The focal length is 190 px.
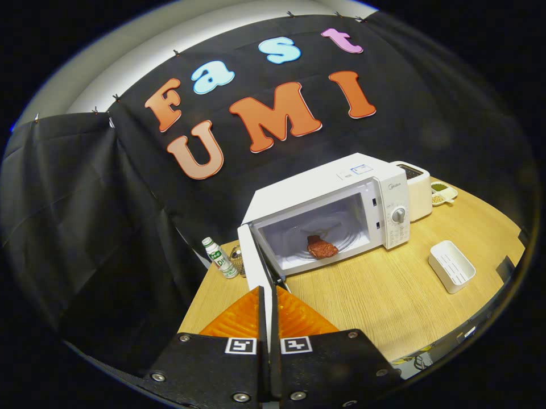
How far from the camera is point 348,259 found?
46.9 cm

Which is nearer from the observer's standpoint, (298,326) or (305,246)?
(298,326)

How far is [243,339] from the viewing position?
63 millimetres

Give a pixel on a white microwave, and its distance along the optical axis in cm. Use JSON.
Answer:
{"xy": [327, 196], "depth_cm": 39.0}

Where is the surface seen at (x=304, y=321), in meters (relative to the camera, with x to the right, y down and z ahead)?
(0.019, 0.076, 0.086)

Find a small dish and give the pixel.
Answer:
(442, 193)

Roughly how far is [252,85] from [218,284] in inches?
37.30

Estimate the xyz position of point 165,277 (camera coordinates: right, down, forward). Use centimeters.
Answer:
(-56.1, 43.5, 78.6)

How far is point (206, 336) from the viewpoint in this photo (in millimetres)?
62

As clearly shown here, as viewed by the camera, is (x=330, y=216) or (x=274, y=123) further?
(x=274, y=123)

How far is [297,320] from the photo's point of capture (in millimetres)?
87

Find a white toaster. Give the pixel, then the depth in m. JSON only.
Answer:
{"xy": [415, 187], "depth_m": 0.421}

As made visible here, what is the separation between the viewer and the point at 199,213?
3.278 feet

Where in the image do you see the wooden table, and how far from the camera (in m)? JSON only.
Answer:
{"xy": [384, 295], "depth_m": 0.321}

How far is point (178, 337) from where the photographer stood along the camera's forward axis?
0.057m

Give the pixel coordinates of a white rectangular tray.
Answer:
(451,266)

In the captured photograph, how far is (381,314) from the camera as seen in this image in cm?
28.0

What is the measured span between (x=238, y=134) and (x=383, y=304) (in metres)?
0.876

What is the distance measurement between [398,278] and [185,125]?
3.531ft

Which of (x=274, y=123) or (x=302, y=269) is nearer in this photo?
(x=302, y=269)

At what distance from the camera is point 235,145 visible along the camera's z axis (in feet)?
2.645

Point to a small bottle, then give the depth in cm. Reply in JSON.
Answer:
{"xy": [220, 258], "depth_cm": 57.5}

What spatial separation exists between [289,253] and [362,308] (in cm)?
28.9
